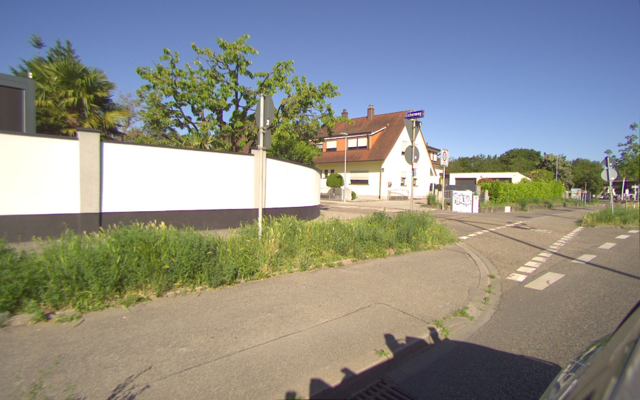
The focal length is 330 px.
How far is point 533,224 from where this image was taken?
44.1 ft

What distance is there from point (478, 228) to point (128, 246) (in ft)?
35.4

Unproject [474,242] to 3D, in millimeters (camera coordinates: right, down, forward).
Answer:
(4264, 1183, 8861)

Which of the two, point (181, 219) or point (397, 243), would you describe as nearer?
point (397, 243)

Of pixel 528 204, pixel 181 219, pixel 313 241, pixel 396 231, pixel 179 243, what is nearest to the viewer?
pixel 179 243

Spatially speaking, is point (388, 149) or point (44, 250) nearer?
point (44, 250)

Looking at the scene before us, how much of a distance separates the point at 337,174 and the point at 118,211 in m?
21.5

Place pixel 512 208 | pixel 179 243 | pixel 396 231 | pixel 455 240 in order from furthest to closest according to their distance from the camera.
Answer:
pixel 512 208
pixel 455 240
pixel 396 231
pixel 179 243

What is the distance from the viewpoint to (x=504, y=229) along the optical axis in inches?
460

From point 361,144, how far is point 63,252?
26.0 metres

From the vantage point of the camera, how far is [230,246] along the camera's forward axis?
575 centimetres

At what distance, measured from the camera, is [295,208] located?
34.2 feet

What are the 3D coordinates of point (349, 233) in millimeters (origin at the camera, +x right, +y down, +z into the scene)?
(719, 753, 6998)

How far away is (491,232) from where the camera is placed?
34.6 ft

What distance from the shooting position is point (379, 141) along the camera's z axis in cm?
2792

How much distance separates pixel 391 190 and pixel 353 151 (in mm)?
4752

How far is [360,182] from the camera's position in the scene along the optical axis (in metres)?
28.5

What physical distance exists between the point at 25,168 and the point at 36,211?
80 cm

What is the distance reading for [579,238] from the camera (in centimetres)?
1031

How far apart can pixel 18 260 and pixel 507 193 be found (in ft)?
81.7

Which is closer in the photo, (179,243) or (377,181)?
(179,243)

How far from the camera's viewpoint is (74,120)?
1045cm

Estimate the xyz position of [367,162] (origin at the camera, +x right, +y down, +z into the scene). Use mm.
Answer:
(4340, -2774, 27896)
